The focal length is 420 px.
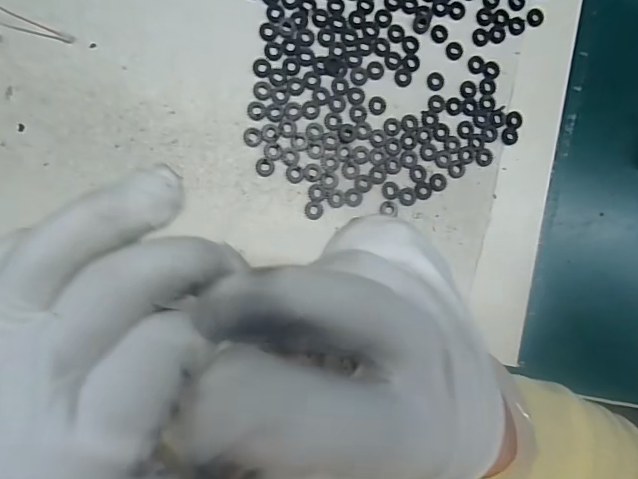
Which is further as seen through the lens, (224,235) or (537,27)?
(537,27)

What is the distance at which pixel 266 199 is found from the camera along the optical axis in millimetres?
237

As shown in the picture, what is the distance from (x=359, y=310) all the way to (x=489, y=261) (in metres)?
0.17

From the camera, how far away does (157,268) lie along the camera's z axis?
0.386 feet

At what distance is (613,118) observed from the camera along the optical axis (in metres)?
0.28

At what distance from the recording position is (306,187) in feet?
0.79

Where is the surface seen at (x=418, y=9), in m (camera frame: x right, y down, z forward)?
(0.058, -0.136, 0.252)

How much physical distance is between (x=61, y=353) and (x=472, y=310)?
220 millimetres

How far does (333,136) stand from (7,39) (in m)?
0.18

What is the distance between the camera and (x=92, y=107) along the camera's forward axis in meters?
0.22

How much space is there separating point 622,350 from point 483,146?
6.27 inches

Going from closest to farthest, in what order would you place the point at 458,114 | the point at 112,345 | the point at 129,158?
the point at 112,345
the point at 129,158
the point at 458,114

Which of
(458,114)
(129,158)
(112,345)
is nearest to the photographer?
(112,345)

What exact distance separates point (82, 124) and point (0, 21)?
6.4 centimetres

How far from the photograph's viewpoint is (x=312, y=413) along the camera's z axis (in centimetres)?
9.0

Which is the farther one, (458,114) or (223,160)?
(458,114)

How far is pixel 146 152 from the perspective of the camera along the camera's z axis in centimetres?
22.6

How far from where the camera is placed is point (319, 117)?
0.24 metres

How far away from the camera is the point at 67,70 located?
219mm

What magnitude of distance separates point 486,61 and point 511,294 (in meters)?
0.14

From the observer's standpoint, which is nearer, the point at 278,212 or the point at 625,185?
the point at 278,212

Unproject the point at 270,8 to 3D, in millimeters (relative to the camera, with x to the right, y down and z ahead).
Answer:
(-28, -130, 237)

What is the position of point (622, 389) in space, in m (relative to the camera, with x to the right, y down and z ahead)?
(0.191, 0.095, 0.275)
